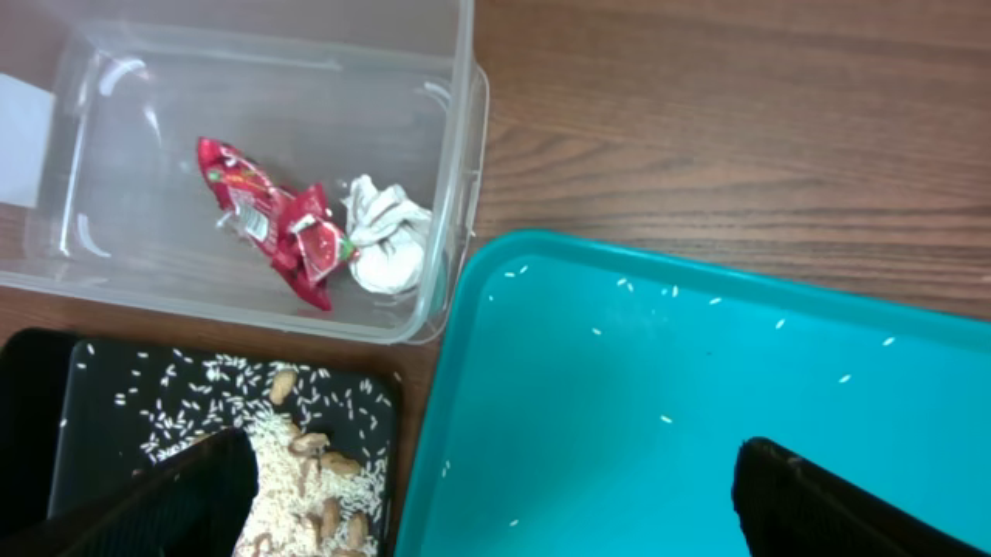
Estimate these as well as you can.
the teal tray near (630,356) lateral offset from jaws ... 0.084 m right.
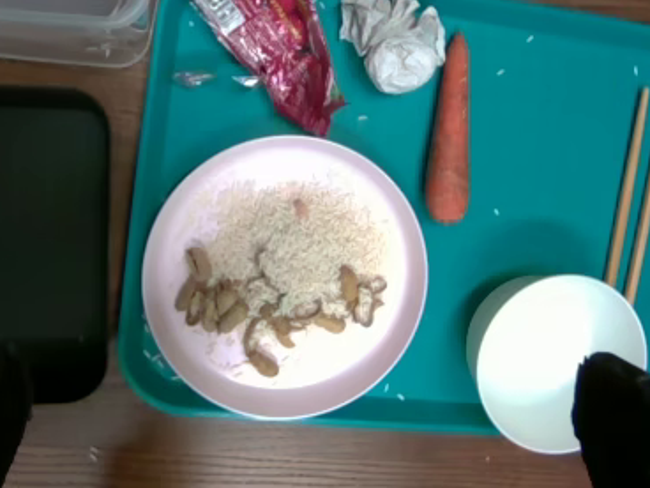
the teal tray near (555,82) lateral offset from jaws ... 0.183 m right.
